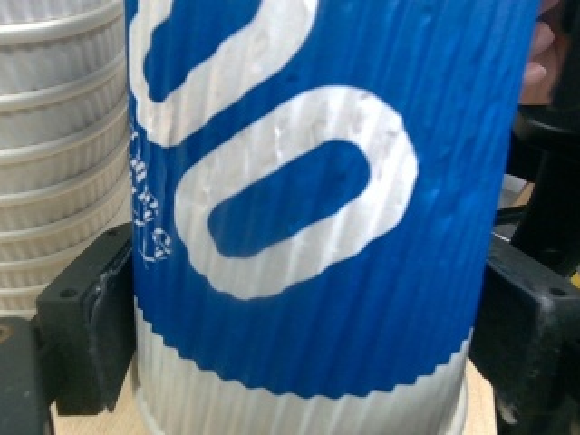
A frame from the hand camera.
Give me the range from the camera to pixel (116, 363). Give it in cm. 7.0
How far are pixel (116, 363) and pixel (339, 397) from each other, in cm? 4.1
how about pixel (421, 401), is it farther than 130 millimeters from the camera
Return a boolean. false
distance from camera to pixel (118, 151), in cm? 12.4
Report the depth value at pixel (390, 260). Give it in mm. 53
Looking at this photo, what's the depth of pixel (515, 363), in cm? 7.1
